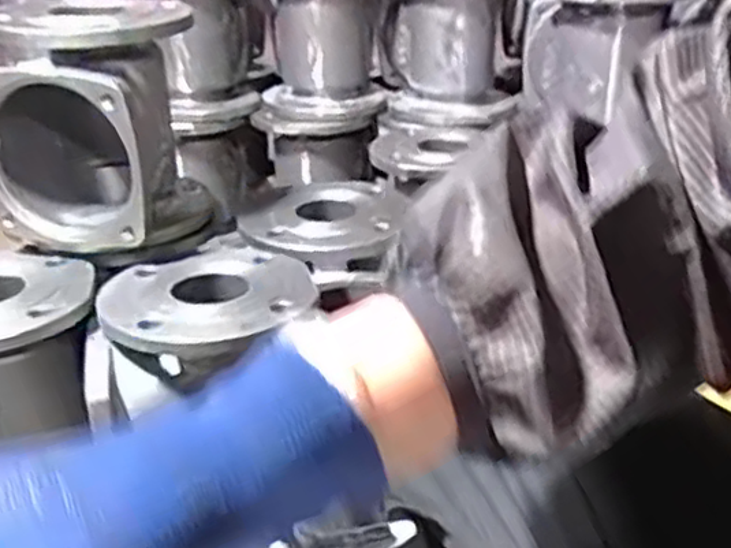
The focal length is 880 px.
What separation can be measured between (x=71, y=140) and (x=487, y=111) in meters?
0.587

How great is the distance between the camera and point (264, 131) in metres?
1.332

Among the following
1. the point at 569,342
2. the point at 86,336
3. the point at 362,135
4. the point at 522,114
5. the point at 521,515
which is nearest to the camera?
the point at 569,342

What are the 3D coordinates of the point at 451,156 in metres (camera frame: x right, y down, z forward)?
(0.111, -0.150, 1.120)

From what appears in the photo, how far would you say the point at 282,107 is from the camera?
131.5cm

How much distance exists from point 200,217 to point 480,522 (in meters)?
0.548

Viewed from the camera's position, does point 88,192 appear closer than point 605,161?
No

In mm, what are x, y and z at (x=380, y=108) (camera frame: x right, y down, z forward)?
(23, -238, 1271)

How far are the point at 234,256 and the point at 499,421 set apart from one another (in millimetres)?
575

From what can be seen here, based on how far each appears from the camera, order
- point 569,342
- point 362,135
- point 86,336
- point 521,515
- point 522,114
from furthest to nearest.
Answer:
point 362,135 > point 522,114 > point 86,336 > point 521,515 > point 569,342

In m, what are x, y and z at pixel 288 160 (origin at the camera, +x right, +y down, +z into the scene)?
(-0.109, -0.164, 1.282)

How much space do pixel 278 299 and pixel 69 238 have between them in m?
0.219

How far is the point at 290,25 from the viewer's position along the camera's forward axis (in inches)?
49.52

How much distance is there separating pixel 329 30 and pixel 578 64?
0.373m

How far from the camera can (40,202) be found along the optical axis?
33.46 inches

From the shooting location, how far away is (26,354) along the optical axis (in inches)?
28.56

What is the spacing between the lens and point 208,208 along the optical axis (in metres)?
0.901

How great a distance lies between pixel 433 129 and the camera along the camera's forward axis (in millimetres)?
1147

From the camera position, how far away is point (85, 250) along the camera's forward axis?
819 mm

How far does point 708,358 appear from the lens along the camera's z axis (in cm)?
28.8

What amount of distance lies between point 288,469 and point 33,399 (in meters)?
0.580

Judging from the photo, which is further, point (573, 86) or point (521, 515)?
point (573, 86)

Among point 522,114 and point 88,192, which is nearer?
point 88,192
